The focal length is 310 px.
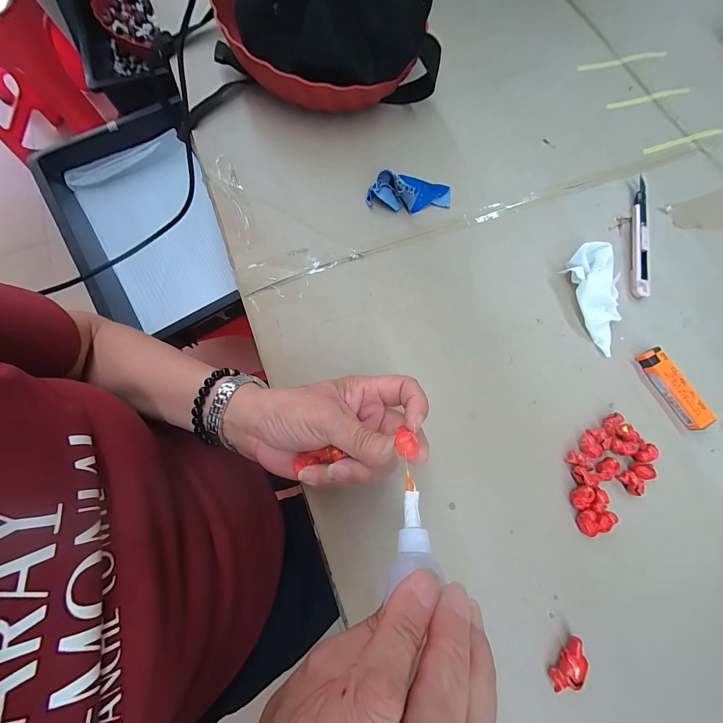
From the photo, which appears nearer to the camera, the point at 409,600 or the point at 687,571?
the point at 409,600

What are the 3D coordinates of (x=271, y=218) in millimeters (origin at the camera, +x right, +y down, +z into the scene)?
(-99, -156, 344)

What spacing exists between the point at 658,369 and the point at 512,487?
18.7 cm

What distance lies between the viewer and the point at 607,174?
14.91 inches

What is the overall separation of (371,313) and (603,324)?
0.23 metres

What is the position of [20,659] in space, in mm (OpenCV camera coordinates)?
(-154, 135, 142)

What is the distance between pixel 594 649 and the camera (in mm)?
244

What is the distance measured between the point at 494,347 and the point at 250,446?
0.777 feet

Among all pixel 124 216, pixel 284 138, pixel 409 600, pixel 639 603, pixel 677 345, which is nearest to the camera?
pixel 409 600

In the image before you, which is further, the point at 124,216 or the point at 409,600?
the point at 124,216

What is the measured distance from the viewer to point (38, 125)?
1.21 meters

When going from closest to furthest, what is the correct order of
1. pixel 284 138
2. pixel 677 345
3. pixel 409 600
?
1. pixel 409 600
2. pixel 677 345
3. pixel 284 138

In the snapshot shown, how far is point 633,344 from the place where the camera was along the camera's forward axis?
32.0 cm

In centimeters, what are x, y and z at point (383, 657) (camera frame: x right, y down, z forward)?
(0.8, 10.8, 11.4)

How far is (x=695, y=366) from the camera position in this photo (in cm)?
31.9

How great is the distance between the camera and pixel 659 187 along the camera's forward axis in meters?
0.37

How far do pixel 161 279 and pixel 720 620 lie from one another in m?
0.81

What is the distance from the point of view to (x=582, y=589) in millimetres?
257

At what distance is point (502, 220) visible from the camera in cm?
34.4

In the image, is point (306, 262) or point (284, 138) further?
point (284, 138)

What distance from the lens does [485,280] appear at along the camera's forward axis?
325 millimetres

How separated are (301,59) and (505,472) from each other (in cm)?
46.5

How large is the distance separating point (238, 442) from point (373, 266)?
214 millimetres
